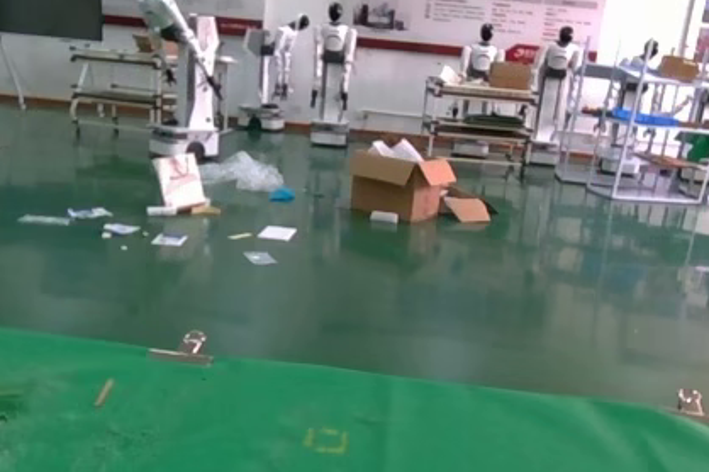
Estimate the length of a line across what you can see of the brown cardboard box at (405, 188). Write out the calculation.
Real size ≈ 58.9 cm
Endpoints: (351, 182), (440, 192)
Size in pixels = √((440 - 351)² + (192 - 182)²) = 90 px
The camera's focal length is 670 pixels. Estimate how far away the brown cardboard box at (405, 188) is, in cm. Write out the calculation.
Depth = focal length × real size / size in pixels = 670 × 58.9 / 90 = 438.5 cm
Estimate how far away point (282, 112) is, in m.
7.12
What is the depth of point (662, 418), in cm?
73.1
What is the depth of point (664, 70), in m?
5.43
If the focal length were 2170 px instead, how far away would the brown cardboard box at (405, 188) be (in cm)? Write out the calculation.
Depth = focal length × real size / size in pixels = 2170 × 58.9 / 90 = 1420.1 cm
